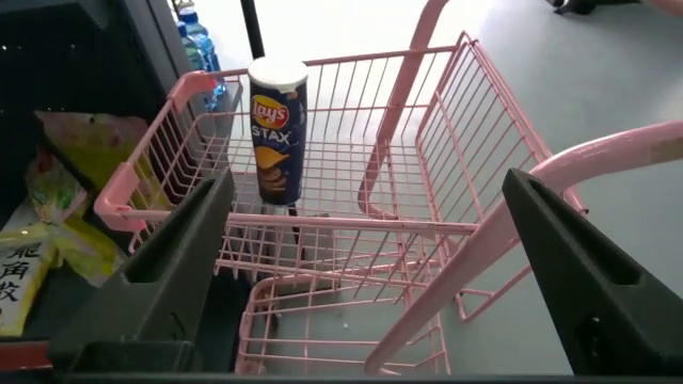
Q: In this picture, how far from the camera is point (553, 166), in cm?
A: 20.1 centimetres
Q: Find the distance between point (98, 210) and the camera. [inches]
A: 12.2 inches
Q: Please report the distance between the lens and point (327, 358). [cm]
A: 79.2 centimetres
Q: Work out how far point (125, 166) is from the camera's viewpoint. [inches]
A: 13.7 inches
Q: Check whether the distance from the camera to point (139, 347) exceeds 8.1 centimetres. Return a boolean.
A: False
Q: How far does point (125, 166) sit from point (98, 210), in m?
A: 0.056 metres
